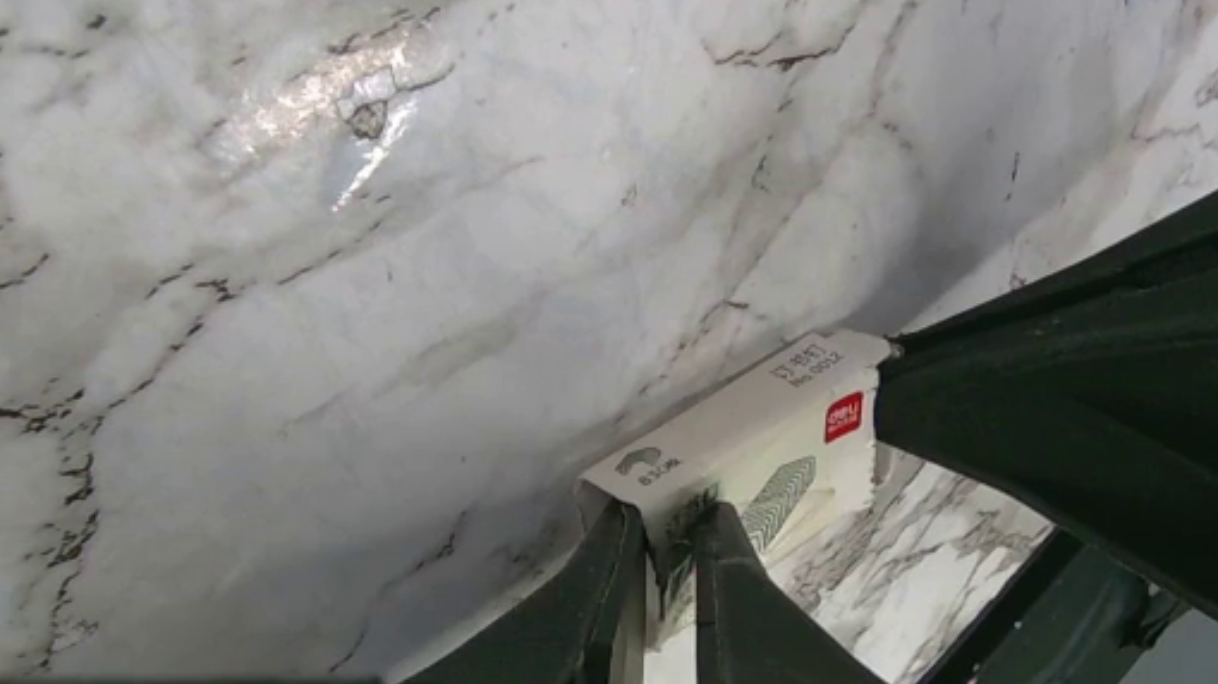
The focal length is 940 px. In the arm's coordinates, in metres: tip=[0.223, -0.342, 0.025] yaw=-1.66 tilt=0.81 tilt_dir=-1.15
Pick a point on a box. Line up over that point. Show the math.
Box: at (745, 453)
Where the gripper would land: (635, 492)
Offset right in the image ≈ 0.011 m
Offset up in the image ≈ 0.009 m
Image right, in the arm's axes = (cos(yaw), sin(yaw)) = (cos(-1.66), sin(-1.66)) = (-0.089, -0.996)
Image up, in the arm's axes = (-sin(yaw), cos(yaw)) = (0.996, -0.089)
Move = offset right × image right + offset up × image up = 0.011 × (-0.089, -0.996) + 0.009 × (0.996, -0.089) = (0.008, -0.012) m
New position = tip + move = (0.223, -0.342) + (0.008, -0.012) = (0.231, -0.354) m
Distance to move = √(0.008² + (-0.012)²) = 0.014 m
Lined up to begin with (within 0.02 m)? 0.014 < 0.02, so yes
